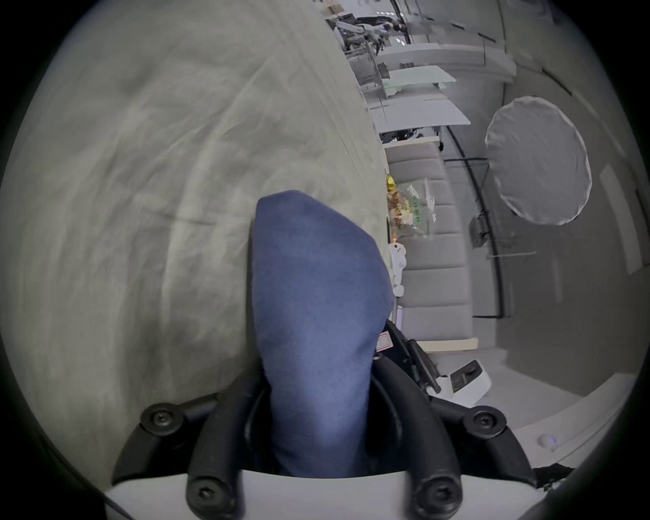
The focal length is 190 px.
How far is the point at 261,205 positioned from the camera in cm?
8.6

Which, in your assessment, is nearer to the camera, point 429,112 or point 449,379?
point 449,379

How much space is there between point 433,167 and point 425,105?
2.60 m

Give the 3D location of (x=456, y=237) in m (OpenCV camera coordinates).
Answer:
(0.607, -0.105, 0.761)

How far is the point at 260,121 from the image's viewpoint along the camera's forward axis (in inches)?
3.55

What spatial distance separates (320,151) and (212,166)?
128 mm

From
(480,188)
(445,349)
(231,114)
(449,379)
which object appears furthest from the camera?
(480,188)

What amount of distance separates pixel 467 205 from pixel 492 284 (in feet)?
9.72

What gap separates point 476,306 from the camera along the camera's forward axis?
186.01 inches

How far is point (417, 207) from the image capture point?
68.3 cm

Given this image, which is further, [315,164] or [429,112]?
[429,112]

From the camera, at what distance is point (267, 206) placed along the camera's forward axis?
85mm

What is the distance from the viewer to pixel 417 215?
2.269 ft

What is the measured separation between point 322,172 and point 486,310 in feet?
22.42

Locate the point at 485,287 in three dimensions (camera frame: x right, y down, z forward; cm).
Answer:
(507.1, 86.9, 469.1)

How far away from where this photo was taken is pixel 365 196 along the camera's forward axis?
1.132ft

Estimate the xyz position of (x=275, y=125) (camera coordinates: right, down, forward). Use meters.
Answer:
(-0.032, -0.088, 0.103)

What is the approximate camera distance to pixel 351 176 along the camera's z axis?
0.27 meters

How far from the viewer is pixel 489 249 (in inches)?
200.15

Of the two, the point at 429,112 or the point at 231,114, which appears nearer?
the point at 231,114

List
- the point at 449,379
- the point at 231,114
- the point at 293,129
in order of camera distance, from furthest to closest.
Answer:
1. the point at 449,379
2. the point at 293,129
3. the point at 231,114

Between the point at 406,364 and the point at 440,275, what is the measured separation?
0.73 m

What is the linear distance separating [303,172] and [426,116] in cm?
317.5
